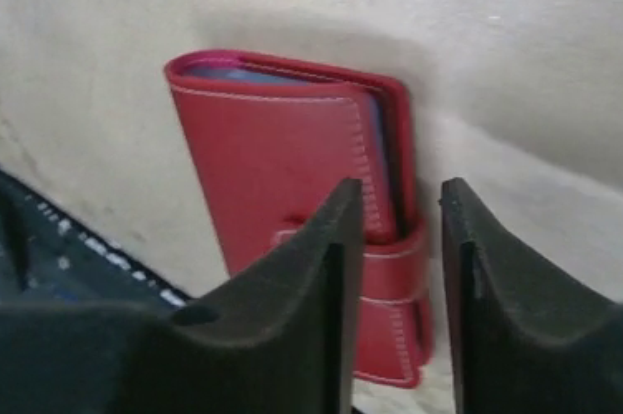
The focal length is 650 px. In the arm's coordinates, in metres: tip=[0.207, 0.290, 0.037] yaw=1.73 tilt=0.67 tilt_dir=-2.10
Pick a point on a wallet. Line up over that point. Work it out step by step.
Wallet: at (275, 128)
Going straight down, the gripper lands at: (456, 140)
Error right in the image ≈ -0.042 m
Error up in the image ≈ 0.003 m
Image right, in the arm's axes = (cos(yaw), sin(yaw)) = (cos(1.73), sin(1.73)) = (-0.159, 0.987)
Image up, in the arm's axes = (-sin(yaw), cos(yaw)) = (-0.987, -0.159)
Move = error right * image right + error up * image up = -0.042 * (-0.159, 0.987) + 0.003 * (-0.987, -0.159) = (0.004, -0.042) m
Goal = tip + move = (0.207, 0.290) + (0.004, -0.042) = (0.211, 0.248) m
Length of the move = sqrt(0.004^2 + (-0.042)^2) = 0.042 m
Already lined up (within 0.02 m)? 0.042 >= 0.02, so no
